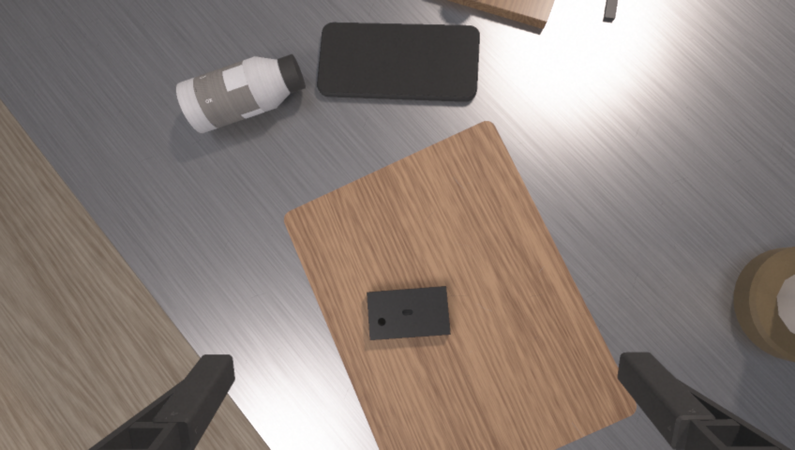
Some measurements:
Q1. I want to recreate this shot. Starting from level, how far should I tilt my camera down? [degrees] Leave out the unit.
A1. 82

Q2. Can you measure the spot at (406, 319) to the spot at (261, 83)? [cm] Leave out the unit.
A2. 22.7

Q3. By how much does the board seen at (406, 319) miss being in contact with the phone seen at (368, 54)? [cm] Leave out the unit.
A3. 16.2

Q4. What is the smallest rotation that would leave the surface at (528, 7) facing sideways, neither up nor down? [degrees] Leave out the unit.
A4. 90

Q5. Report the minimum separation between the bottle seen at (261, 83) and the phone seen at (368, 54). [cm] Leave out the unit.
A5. 1.0

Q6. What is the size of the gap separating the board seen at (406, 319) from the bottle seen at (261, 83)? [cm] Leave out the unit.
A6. 17.9

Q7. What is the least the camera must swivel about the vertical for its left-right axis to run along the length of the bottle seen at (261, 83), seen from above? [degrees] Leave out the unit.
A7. 18

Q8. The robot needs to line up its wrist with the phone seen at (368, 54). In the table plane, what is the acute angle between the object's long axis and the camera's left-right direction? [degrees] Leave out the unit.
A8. 4

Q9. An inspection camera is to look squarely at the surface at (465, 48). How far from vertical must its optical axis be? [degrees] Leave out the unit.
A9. 0

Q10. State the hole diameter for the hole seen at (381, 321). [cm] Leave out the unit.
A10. 0.7

